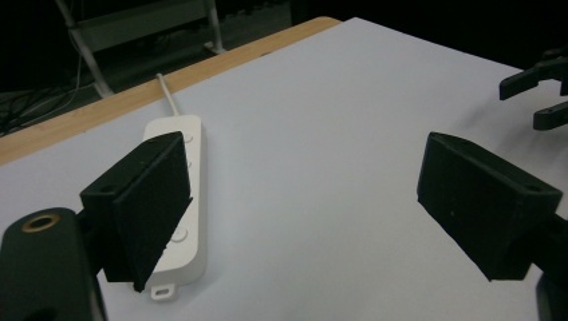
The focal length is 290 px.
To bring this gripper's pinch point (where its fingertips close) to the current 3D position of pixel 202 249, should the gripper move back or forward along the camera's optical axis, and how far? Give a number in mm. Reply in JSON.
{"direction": "forward", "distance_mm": 147}

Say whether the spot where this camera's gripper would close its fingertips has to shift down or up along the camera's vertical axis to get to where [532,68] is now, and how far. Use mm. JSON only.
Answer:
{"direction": "up", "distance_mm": 107}

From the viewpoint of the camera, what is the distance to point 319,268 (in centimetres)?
26.0

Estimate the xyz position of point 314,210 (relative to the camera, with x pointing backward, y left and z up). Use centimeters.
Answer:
(-30.4, -3.1, -5.2)

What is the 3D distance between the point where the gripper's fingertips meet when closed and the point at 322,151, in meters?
0.256

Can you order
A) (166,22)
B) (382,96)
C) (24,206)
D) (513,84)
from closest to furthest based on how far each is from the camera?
(24,206) → (513,84) → (382,96) → (166,22)

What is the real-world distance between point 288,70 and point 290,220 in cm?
31.0

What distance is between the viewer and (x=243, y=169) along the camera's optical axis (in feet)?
1.137

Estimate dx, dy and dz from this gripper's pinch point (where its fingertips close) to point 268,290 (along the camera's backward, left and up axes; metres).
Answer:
(-0.135, 0.023, -0.109)

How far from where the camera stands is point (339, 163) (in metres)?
0.349

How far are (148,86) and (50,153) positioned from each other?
0.194m

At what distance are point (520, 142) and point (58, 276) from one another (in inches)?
18.45

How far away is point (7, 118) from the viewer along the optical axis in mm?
1632

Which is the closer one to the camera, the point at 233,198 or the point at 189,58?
the point at 233,198

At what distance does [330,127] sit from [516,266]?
0.333 m

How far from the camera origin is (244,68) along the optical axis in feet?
1.702

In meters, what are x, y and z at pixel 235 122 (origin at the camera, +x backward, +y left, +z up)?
(-0.410, 0.069, 0.054)

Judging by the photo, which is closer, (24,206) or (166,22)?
(24,206)

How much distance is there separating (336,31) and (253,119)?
35.0 cm

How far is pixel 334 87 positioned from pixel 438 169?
396 mm

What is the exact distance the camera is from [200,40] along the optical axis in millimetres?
2303

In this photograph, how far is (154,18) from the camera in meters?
1.592

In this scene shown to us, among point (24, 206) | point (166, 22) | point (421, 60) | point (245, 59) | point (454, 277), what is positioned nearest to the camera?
point (454, 277)

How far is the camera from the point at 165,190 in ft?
0.276

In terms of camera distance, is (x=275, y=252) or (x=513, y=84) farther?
(x=513, y=84)

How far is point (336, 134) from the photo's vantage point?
1.270 feet

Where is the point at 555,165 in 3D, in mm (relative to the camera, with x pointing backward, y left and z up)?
(-338, -318, -5)
